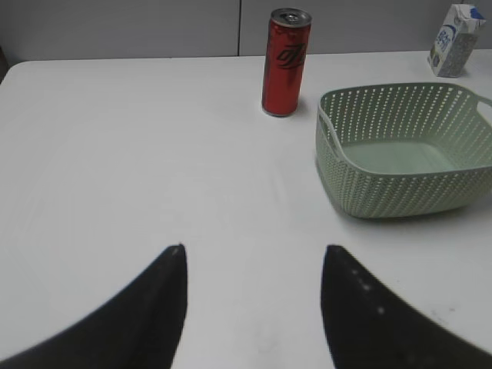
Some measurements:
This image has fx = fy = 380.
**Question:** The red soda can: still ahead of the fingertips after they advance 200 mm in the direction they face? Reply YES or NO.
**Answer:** YES.

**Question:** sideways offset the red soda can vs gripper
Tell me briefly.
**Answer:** Estimate: 48 mm to the right.

